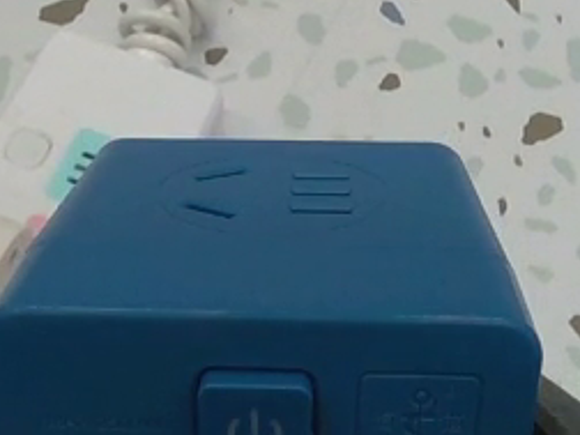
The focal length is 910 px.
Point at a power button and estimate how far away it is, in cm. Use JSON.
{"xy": [256, 429], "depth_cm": 9.3}
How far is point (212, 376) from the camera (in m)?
0.093
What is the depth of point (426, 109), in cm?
42.0
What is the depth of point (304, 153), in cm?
13.8
